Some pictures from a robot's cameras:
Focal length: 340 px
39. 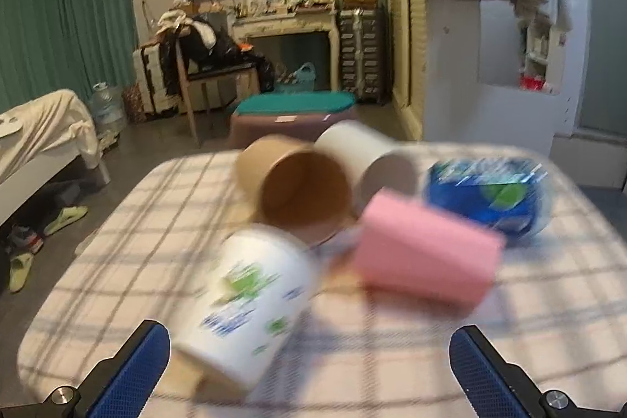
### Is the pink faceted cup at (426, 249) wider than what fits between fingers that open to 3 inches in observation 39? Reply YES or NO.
NO.

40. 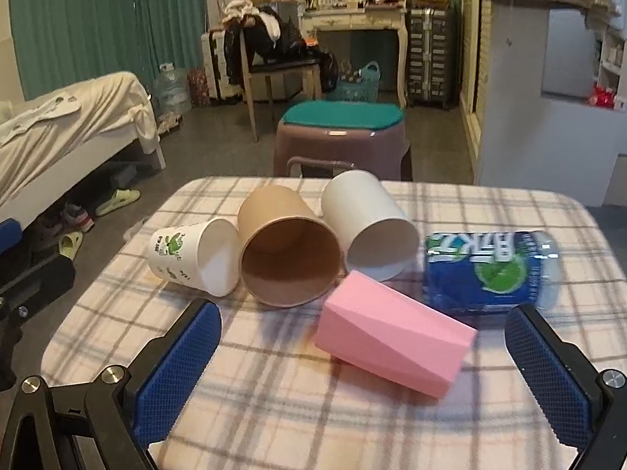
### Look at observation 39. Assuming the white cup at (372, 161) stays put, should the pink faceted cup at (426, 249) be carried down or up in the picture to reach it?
Up.

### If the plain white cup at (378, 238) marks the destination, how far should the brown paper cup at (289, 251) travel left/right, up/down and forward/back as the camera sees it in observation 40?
Right: 3.5 inches, up: 0.7 inches, back: 1.8 inches.

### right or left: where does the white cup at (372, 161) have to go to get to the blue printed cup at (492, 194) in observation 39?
Right.

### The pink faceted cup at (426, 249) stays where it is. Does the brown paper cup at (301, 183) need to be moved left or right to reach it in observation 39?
Right.

